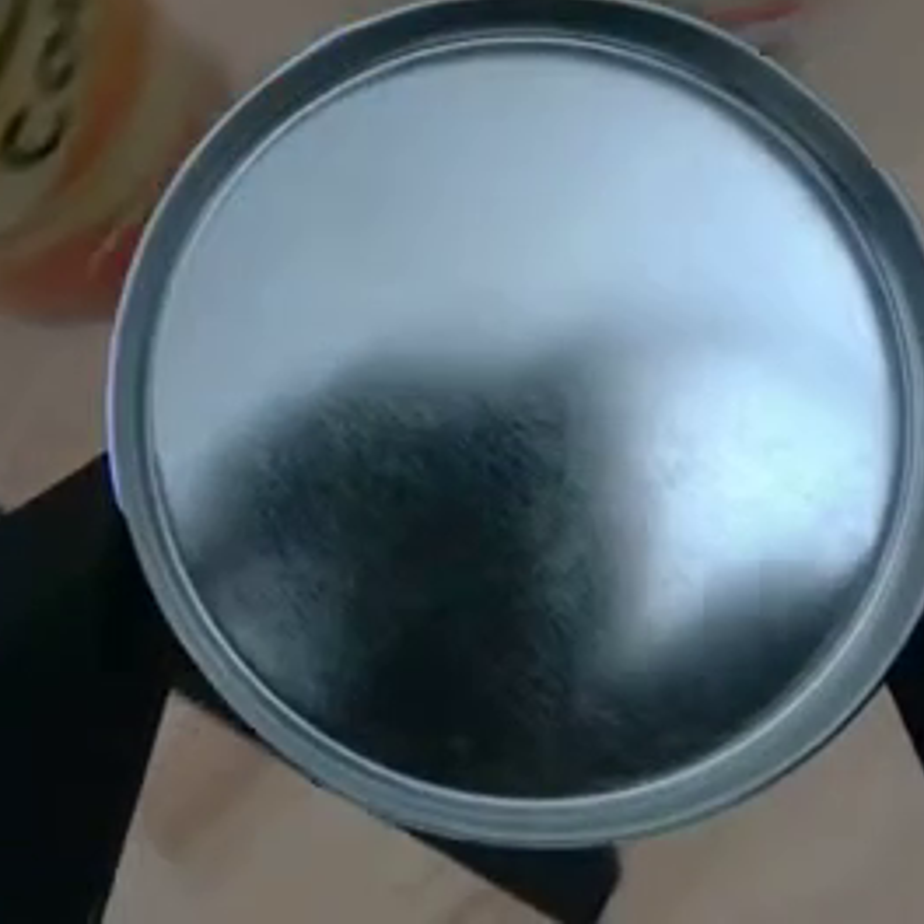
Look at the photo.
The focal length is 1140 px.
The grey-topped can at [537, 400] is how far from the camera, in centimeters? Answer: 8.7 cm
need width of the grey-topped can at [537, 400]
Report lengths in centimeters. Answer: 6.5 cm
